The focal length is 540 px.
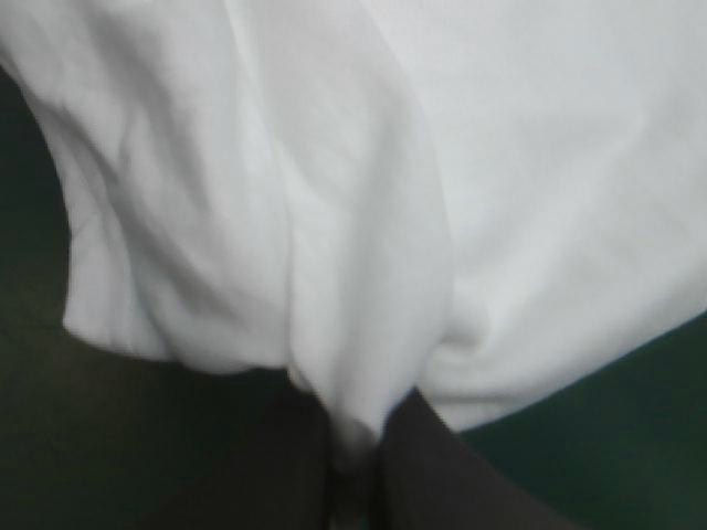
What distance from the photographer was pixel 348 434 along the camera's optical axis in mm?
88

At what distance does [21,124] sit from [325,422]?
14.9 centimetres

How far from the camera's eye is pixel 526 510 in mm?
61

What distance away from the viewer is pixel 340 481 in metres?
0.091

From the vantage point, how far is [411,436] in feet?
0.261

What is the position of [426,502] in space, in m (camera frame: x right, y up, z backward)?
(0.009, -0.030, -0.063)

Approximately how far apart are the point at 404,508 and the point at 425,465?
0.037ft

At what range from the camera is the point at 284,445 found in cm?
7.7

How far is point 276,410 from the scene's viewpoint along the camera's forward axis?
88 millimetres

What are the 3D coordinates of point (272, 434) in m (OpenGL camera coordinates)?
(-0.011, -0.029, -0.080)

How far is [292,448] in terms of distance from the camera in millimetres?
77

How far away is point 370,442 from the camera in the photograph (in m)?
0.090

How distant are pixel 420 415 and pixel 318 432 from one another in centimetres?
1.6

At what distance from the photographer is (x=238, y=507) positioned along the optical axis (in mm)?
62

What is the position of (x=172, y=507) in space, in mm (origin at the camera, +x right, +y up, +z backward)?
(-20, -30, -62)
